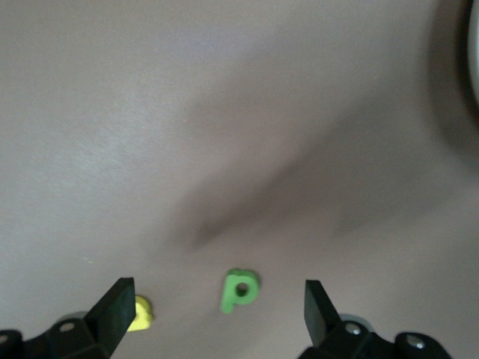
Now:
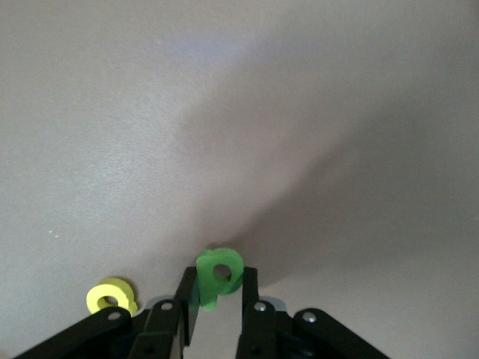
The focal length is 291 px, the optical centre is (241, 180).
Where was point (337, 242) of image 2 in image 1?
[310, 274]
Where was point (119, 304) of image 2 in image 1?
[138, 317]
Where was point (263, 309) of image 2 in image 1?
on the gripper
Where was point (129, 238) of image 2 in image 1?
[149, 265]
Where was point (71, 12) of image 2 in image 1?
[116, 91]
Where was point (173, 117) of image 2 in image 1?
[192, 176]
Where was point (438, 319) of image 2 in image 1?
[380, 332]
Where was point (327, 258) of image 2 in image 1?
[302, 285]
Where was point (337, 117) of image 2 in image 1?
[317, 184]
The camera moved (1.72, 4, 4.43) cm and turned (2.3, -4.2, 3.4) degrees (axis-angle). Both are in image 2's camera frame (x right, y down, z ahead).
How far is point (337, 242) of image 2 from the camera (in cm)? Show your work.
Same point in image 1: (310, 274)
Lens distortion: small
Corrected for the turn = (310, 274) rotated by (-2.3, 4.2, -3.4) degrees = (340, 284)
Parallax in y = 284 − 242 = 42 px
Pixels from centre = 284 − 180 = 104 px
Depth = (focal length × move down − pixels from centre × move ahead) ÷ parallax = (291 × 4 − 104 × 4.43) ÷ 42 = (1164 − 460.72) ÷ 42 = 703.28 ÷ 42 = 16.7 cm
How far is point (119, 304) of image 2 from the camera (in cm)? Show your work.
Same point in image 1: (138, 317)
Lens distortion: small
Corrected for the turn = (138, 317) rotated by (-2.3, 4.2, -3.4) degrees = (168, 334)
Parallax in x = 168 − 119 = 49 px
Pixels from centre = 168 − 241 = -73 px
Depth = (focal length × move right − pixels from centre × move ahead) ÷ parallax = (291 × 1.72 − (-73) × 4.43) ÷ 49 = (500.52 − (-323.39)) ÷ 49 = 823.91 ÷ 49 = 16.8 cm
